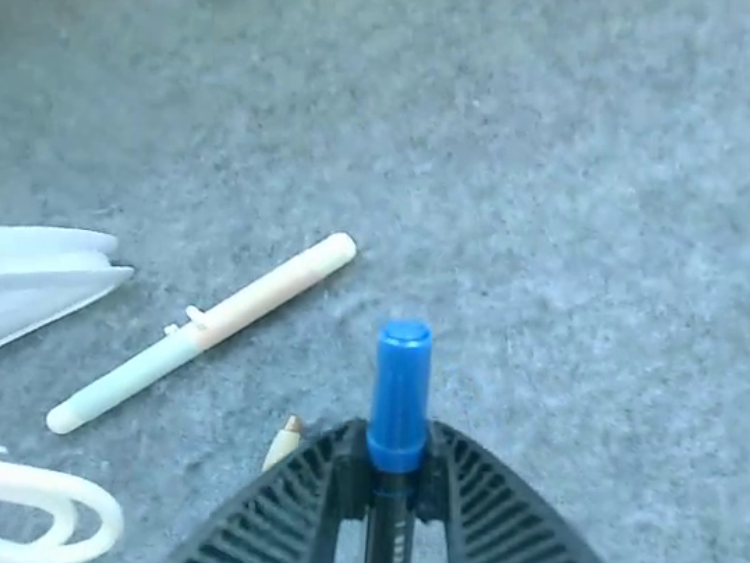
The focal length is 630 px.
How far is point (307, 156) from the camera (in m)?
0.26
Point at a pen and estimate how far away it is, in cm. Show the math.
Position in the image: (207, 328)
Opposite edges: (46, 420), (349, 237)
Apparent span = √((349 − 46)² + (420 − 237)²) = 354 px
True span ≈ 14.4 cm
Distance from the camera = focal length × true span / apparent span = 630 × 14.4 / 354 = 25.6 cm
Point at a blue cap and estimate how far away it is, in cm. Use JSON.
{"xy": [396, 432], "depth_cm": 11.6}
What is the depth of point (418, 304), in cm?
22.6
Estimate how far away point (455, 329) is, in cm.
21.9
